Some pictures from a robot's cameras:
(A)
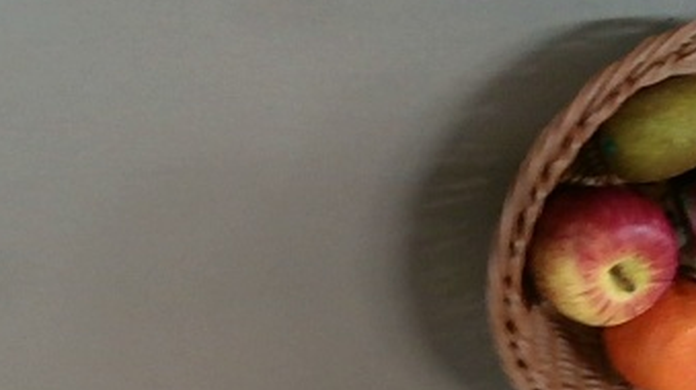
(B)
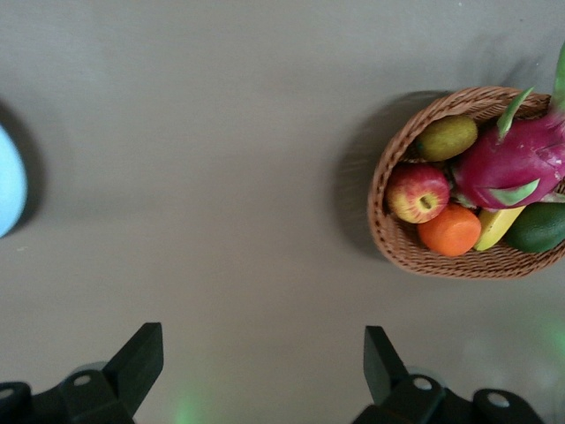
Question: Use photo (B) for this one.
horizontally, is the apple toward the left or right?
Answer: right

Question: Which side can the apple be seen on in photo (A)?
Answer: right

